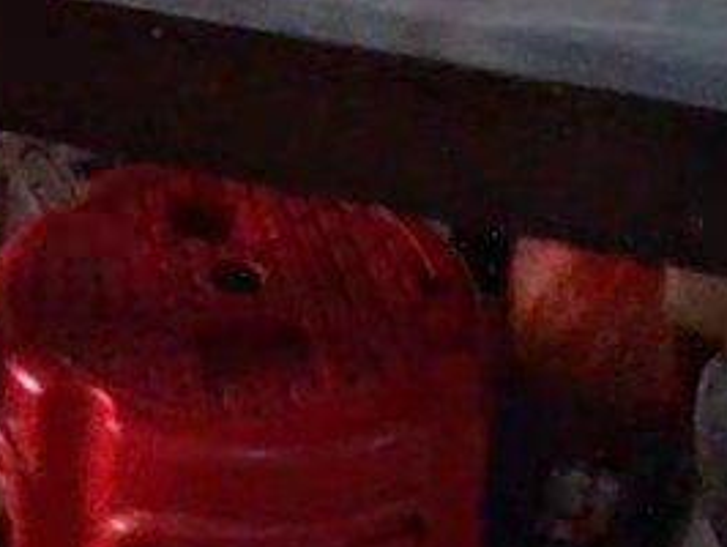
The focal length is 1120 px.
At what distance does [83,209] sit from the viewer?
2.345ft

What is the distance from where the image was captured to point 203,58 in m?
0.400

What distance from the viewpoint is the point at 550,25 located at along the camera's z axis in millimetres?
342

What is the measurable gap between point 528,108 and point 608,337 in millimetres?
628

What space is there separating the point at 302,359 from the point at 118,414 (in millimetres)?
108

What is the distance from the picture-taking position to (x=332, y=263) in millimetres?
689

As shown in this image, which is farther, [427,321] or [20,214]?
[20,214]

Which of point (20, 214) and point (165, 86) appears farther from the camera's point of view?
point (20, 214)

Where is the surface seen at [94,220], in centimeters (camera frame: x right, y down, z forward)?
(-17.4, -3.4, 70.4)

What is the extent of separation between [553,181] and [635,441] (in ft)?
2.242

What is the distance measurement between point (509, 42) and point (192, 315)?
1.123 feet

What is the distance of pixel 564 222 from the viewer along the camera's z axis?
39.6 cm

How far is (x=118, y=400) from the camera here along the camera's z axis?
0.576m

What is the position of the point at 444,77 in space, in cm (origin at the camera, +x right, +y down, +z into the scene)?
(2.7, -6.5, 37.6)

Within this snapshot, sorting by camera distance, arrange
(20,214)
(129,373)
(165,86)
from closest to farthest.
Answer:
(165,86)
(129,373)
(20,214)

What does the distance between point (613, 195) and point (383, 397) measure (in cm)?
25.5

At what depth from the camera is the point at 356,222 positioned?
72.6 centimetres

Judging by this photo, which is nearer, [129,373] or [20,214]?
[129,373]

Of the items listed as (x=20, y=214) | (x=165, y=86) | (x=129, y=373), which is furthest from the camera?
(x=20, y=214)

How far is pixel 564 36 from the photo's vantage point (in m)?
0.338

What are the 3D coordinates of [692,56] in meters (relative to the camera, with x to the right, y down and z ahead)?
(0.096, -0.064, 0.334)

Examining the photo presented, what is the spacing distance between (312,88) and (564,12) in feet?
0.303

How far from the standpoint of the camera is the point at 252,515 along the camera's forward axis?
58.1 cm
